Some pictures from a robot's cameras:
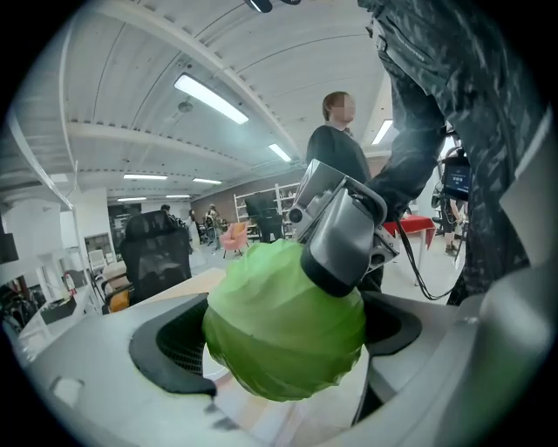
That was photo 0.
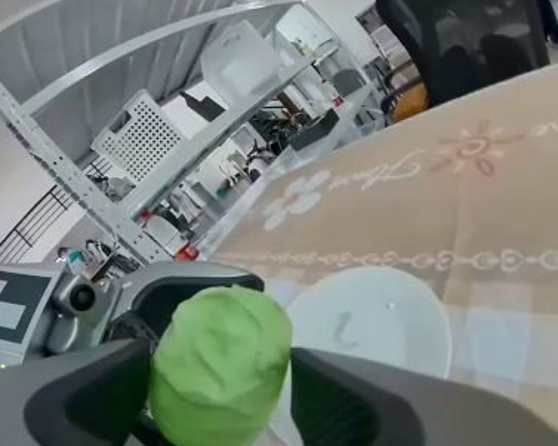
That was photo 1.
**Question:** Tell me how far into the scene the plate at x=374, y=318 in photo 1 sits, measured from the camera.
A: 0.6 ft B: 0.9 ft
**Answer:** A

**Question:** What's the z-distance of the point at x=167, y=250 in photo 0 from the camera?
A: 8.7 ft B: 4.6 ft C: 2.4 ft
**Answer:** C

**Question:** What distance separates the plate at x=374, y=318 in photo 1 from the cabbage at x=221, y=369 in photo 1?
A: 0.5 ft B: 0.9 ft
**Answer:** A

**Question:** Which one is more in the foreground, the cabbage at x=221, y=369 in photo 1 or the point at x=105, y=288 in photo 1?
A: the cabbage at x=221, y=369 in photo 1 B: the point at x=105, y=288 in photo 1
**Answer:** A

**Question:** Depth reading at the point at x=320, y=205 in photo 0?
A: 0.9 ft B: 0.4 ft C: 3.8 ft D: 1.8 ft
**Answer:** B

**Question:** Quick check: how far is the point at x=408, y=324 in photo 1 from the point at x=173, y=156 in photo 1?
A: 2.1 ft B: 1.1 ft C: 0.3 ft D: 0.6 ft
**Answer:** A

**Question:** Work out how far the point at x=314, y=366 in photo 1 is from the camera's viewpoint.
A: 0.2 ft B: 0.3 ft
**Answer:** A

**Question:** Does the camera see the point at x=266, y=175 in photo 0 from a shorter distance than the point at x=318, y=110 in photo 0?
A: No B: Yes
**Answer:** A

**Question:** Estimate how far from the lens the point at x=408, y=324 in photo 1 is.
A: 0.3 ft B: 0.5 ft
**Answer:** B

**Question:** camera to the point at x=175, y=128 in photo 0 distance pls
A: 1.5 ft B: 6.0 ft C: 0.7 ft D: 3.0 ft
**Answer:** B

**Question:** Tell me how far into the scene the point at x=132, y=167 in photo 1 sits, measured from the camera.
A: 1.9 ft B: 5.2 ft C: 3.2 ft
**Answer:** A

